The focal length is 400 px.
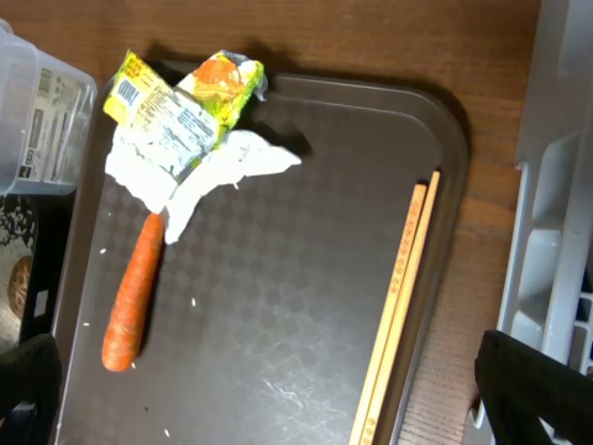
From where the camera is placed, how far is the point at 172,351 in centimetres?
32.1

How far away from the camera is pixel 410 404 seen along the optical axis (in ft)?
0.88

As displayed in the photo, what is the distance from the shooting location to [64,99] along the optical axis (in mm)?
323

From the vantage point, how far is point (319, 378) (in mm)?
283

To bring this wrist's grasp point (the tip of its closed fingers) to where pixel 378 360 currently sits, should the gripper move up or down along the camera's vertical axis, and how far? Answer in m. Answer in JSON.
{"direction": "down", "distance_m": 0.057}

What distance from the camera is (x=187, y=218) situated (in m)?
0.31

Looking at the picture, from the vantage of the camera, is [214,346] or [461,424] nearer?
[461,424]

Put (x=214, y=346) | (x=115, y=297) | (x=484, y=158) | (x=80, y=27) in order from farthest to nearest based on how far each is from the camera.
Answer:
1. (x=80, y=27)
2. (x=115, y=297)
3. (x=214, y=346)
4. (x=484, y=158)

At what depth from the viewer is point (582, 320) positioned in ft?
0.74

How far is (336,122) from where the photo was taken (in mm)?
282

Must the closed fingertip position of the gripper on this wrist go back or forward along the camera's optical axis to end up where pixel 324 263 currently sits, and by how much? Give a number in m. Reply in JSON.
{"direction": "forward", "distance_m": 0.189}

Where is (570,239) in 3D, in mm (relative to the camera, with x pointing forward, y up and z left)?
(156, -6, -102)

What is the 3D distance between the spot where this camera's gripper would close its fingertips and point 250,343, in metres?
0.21

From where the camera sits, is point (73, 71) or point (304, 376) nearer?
point (304, 376)

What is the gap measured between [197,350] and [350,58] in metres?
0.25

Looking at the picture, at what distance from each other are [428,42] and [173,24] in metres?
0.21

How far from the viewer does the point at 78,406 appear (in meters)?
0.35

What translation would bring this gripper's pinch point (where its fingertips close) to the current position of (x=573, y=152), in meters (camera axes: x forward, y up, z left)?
(0.072, 0.062, -0.117)

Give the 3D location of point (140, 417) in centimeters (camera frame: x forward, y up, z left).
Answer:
(33.1, -16.5, 13.3)

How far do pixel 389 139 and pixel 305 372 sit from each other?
173 millimetres

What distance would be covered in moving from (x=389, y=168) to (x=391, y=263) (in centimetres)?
6.3

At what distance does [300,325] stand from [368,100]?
163 mm

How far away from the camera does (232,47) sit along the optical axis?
1.028 ft

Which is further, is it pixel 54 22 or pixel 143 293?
pixel 54 22

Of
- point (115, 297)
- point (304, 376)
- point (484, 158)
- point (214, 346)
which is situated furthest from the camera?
point (115, 297)

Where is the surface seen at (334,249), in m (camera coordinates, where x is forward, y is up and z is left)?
(0.282, -0.018, -0.026)

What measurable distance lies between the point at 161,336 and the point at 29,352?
26.2cm
